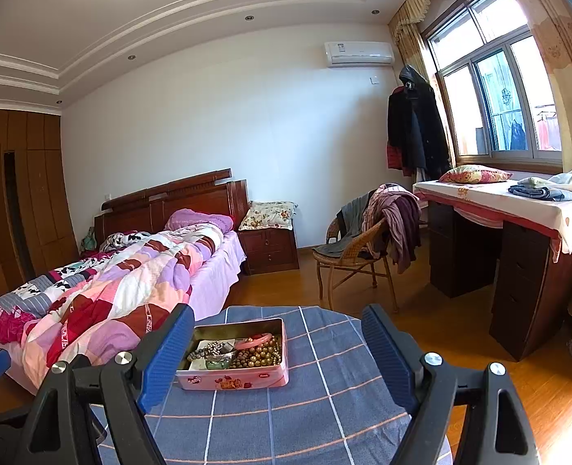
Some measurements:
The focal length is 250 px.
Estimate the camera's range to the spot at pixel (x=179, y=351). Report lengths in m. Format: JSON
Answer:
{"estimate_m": 0.102}
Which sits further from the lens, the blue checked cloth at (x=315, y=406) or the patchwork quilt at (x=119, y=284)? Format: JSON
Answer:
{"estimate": "patchwork quilt"}
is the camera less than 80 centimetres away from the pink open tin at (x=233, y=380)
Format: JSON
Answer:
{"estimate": true}
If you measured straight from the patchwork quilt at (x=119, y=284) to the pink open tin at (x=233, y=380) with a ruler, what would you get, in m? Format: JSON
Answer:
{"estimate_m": 0.885}
